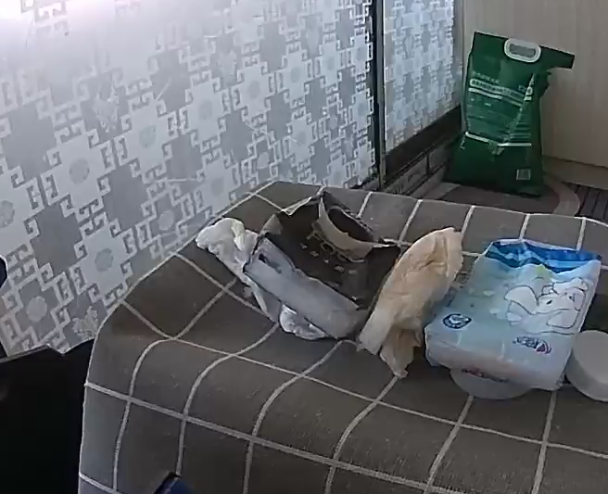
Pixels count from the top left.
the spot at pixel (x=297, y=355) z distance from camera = 242 mm
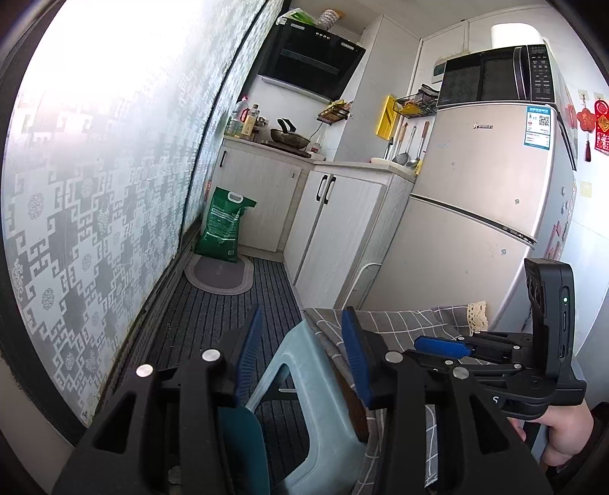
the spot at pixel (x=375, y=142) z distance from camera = 1419 mm
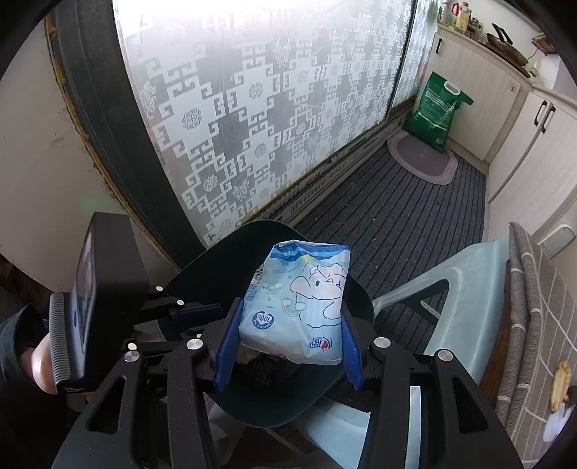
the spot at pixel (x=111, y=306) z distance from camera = 71 mm
